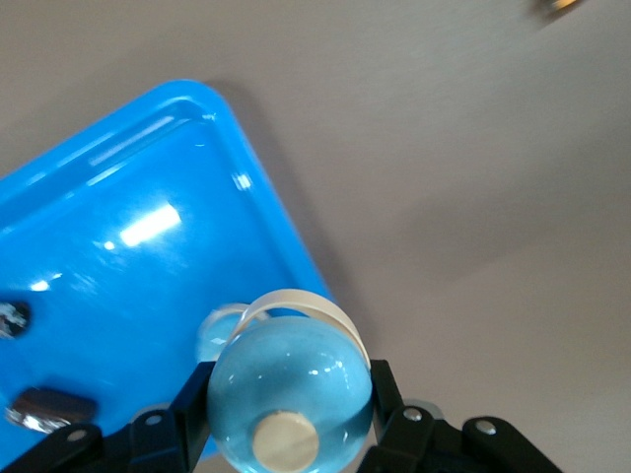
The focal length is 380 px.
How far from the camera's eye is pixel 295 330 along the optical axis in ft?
0.400

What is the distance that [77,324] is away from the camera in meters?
0.322

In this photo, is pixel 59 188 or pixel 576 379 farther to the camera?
pixel 576 379

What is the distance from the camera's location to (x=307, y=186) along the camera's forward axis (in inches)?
11.74

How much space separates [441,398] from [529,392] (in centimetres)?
7.5

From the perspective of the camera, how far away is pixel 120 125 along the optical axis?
0.852ft

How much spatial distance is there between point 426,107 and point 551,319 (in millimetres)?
200

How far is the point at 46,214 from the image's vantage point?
307mm

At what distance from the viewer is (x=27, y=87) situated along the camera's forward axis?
292mm

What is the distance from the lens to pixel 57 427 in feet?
1.027

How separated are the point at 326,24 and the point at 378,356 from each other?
0.865 feet

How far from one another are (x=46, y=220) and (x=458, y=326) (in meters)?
0.348

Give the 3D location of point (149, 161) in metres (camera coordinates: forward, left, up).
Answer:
(0.294, 0.131, 0.060)

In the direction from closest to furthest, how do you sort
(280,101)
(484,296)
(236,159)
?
(236,159)
(280,101)
(484,296)

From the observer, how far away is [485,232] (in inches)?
11.78

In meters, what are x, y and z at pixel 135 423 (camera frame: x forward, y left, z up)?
(0.111, 0.053, -0.054)

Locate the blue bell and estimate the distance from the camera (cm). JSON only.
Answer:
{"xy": [290, 392], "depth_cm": 11.2}
